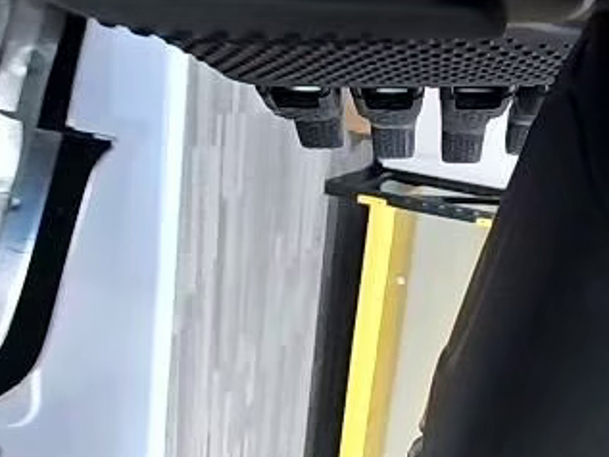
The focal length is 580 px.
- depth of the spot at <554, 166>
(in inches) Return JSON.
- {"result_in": 2.5}
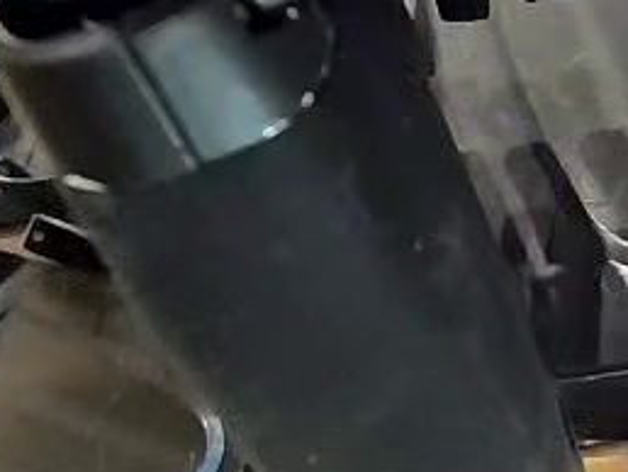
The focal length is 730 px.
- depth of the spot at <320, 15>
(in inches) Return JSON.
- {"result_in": 2.5}
